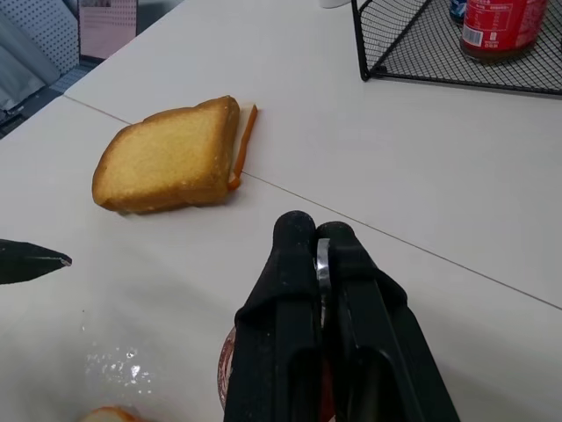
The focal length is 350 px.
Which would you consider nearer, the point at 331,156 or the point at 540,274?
the point at 540,274

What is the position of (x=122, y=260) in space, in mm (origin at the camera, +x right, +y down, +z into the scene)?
(-131, 40, 291)

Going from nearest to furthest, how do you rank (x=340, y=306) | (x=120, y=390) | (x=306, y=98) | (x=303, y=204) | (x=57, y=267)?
(x=340, y=306) → (x=57, y=267) → (x=120, y=390) → (x=303, y=204) → (x=306, y=98)

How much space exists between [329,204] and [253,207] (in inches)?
2.45

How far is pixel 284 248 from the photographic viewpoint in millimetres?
78

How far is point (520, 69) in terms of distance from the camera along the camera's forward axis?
0.953 ft

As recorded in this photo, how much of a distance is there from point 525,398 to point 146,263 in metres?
0.26

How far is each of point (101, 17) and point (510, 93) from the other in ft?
3.46

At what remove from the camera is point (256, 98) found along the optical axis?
379 millimetres

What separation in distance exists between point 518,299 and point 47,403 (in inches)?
11.74

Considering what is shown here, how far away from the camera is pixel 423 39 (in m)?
0.36

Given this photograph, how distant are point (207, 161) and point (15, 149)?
0.39 metres

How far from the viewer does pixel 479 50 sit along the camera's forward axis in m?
0.30

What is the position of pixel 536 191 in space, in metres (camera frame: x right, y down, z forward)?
(0.165, -0.014, 0.222)

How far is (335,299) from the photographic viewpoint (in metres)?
0.07

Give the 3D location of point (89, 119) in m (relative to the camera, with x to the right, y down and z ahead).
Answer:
(-0.265, -0.132, 0.480)

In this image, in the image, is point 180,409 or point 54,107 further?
point 54,107

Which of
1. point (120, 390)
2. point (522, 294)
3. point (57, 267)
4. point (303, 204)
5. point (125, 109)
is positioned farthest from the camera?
point (125, 109)

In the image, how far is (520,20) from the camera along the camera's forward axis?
0.27m

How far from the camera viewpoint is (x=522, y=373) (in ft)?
0.55

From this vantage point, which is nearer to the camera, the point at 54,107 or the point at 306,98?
the point at 306,98

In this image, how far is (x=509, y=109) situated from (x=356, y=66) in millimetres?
153

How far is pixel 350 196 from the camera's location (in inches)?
10.31
